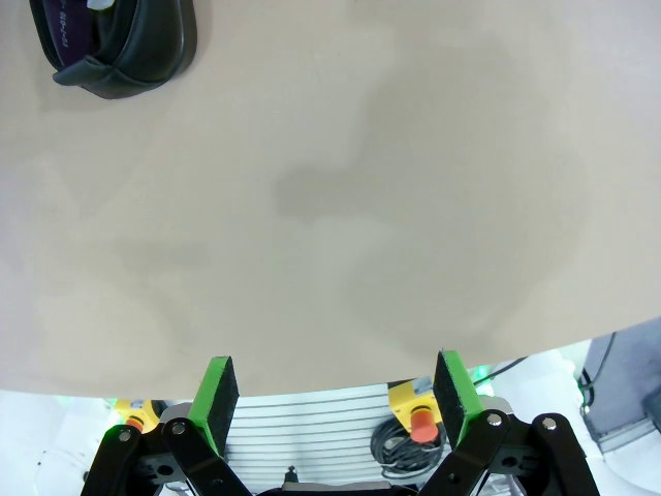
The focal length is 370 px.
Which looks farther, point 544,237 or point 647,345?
point 647,345

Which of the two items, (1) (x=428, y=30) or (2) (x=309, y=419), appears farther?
(2) (x=309, y=419)

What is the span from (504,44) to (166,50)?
214mm

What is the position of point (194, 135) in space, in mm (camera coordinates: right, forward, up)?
(-97, 245, 85)

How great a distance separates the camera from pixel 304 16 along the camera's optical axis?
0.204 metres

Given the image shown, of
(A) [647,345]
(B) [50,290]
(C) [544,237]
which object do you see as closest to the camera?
(C) [544,237]

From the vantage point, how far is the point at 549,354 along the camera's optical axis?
0.487m

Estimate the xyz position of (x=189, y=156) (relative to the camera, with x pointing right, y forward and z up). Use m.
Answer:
(-0.103, 0.252, 0.072)

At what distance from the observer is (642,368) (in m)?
1.680

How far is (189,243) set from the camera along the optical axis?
0.946 feet

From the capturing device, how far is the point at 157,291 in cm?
31.5

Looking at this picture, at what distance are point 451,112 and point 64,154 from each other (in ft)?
0.999

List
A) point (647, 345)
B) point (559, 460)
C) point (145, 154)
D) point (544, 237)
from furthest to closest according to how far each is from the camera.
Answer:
point (647, 345) > point (544, 237) > point (145, 154) > point (559, 460)

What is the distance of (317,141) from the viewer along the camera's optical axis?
246 mm

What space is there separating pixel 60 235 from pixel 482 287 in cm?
38.7

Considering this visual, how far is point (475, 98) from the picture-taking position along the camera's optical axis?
22.7cm

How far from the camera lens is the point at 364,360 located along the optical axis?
1.141 ft

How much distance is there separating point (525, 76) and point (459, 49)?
5.2 centimetres

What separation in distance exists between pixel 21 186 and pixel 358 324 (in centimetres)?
34.6

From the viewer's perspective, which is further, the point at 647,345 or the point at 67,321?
the point at 647,345

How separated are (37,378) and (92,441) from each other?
0.215 meters

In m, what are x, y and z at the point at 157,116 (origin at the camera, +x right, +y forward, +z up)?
(-0.125, 0.237, 0.100)

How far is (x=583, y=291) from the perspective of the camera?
305 millimetres
